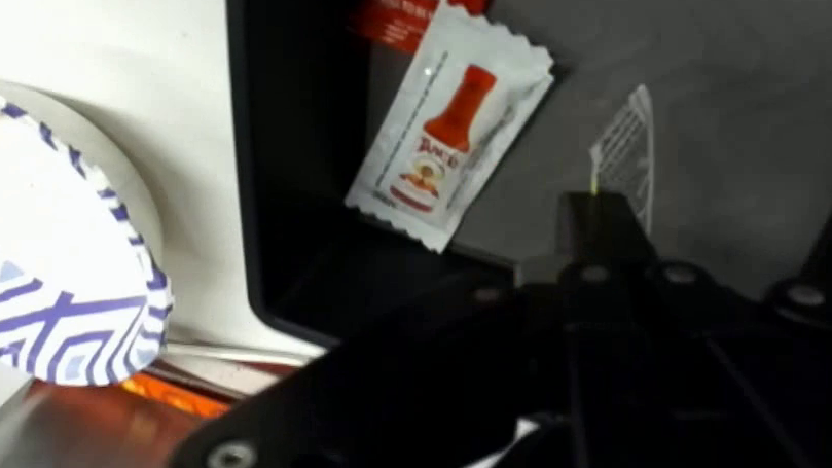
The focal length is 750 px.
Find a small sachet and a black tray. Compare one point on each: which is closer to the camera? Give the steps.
Small sachet: pixel (626, 156), depth ≈ 21.5 cm
Black tray: pixel (776, 64), depth ≈ 19.0 cm
Depths: 19.0 < 21.5
Closer: black tray
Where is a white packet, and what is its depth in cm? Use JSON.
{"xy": [447, 131], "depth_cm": 21.9}
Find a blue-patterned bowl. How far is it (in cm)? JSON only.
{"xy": [0, 223], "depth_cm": 33.2}
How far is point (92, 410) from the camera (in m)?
0.369
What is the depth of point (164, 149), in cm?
28.2
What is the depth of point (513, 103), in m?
0.210
